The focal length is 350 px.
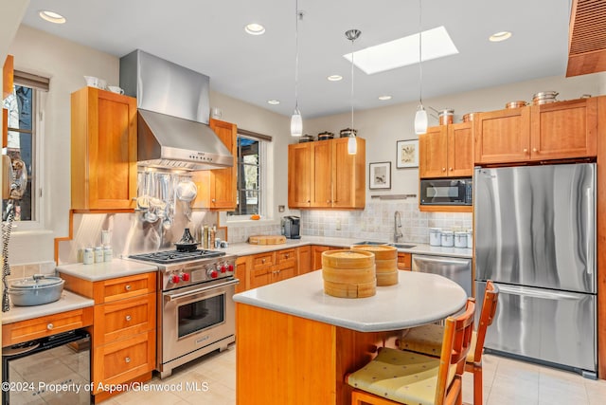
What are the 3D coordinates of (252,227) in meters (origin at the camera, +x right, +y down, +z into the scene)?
(-0.68, 0.33, 4.66)

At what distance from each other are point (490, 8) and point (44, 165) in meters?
3.54

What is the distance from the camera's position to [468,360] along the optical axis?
183 cm

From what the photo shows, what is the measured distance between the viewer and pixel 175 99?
3.39 metres

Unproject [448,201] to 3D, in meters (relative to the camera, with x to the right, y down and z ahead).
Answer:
(1.62, -0.01, 3.90)

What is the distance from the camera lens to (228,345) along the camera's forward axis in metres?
3.43

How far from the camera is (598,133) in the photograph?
9.45 feet

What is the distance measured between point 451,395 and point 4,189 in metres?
2.67

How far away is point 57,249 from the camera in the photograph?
9.17 ft

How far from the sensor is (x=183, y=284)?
9.60 ft

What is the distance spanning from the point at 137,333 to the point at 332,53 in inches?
111

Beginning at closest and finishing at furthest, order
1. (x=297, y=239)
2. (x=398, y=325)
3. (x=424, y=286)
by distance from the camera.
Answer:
1. (x=398, y=325)
2. (x=424, y=286)
3. (x=297, y=239)

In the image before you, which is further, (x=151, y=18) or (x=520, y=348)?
(x=520, y=348)

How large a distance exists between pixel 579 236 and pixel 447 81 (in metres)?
1.94

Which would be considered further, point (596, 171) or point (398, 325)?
point (596, 171)

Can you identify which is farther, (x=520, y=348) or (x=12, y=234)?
(x=520, y=348)

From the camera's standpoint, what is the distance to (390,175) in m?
4.68

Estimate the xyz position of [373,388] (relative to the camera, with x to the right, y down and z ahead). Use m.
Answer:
(0.30, 0.78, 1.46)

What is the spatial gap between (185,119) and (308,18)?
161 cm

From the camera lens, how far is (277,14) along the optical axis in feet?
8.13

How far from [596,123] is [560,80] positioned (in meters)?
0.93

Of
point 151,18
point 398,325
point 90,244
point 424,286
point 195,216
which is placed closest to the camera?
point 398,325

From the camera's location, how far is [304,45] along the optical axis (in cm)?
293
